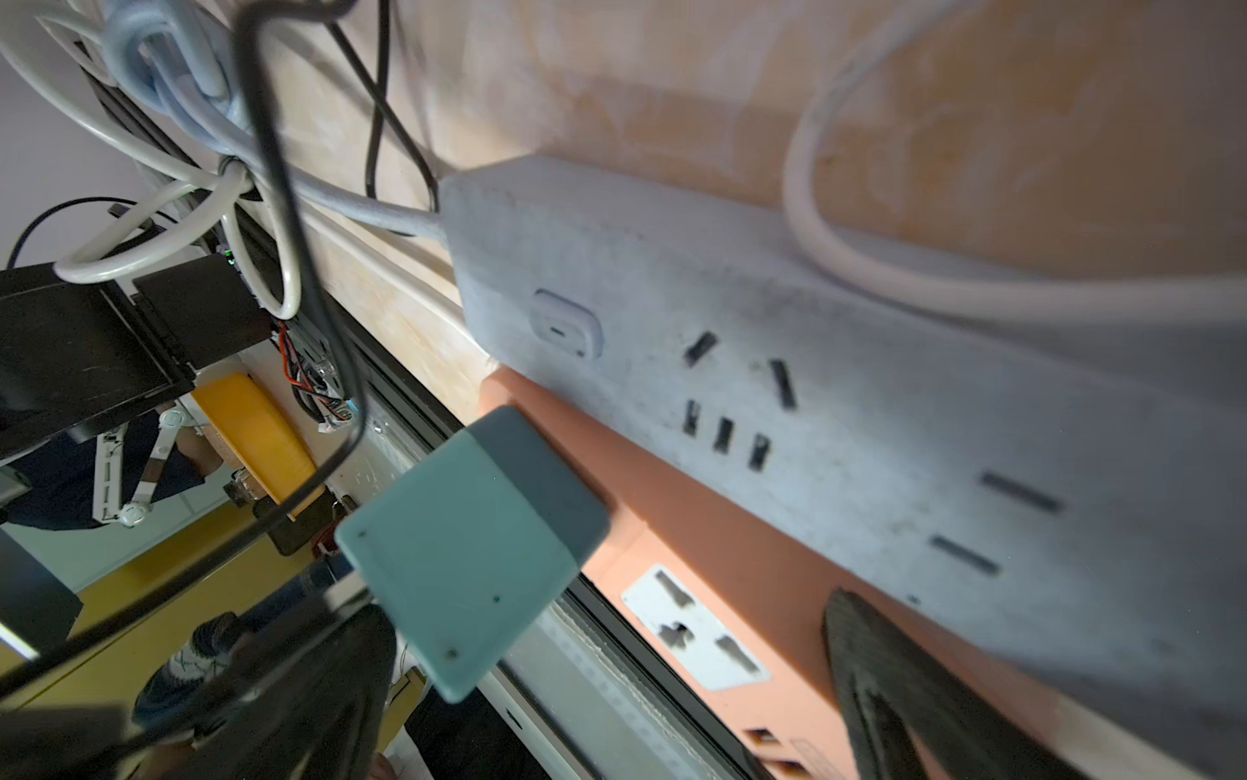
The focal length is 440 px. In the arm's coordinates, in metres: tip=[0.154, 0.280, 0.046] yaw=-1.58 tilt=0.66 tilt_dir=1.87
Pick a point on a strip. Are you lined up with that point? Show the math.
Strip: pixel (709, 539)
Going straight down, the gripper lands at: (645, 580)
Gap right in the image: about 0.011 m
Gap up in the image: about 0.016 m
Image right, in the arm's axes = (cos(yaw), sin(yaw)) = (cos(-1.58), sin(-1.58)) = (-0.009, -1.000)
Image up, in the arm's axes = (-sin(yaw), cos(yaw)) = (1.000, -0.009)
Move = gap right * image right + gap up * image up = 0.011 * (-0.009, -1.000) + 0.016 * (1.000, -0.009) = (0.016, -0.011) m
New position = tip + move = (0.154, 0.280) + (0.016, -0.011) = (0.170, 0.269) m
Length of the move = sqrt(0.016^2 + (-0.011)^2) = 0.019 m
Lined up (within 0.02 m)? 0.019 < 0.02, so yes
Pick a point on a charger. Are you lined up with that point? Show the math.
Charger: pixel (473, 547)
Going straight down, the gripper lands at: (645, 580)
Gap right in the image: about -0.029 m
Gap up in the image: about 0.016 m
Image right, in the arm's axes = (cos(yaw), sin(yaw)) = (cos(-1.58), sin(-1.58)) = (-0.009, -1.000)
Image up, in the arm's axes = (-sin(yaw), cos(yaw)) = (1.000, -0.009)
Move = gap right * image right + gap up * image up = -0.029 * (-0.009, -1.000) + 0.016 * (1.000, -0.009) = (0.016, 0.029) m
New position = tip + move = (0.154, 0.280) + (0.016, 0.029) = (0.170, 0.309) m
Length of the move = sqrt(0.016^2 + 0.029^2) = 0.033 m
Lined up (within 0.02 m)? 0.033 >= 0.02, so no
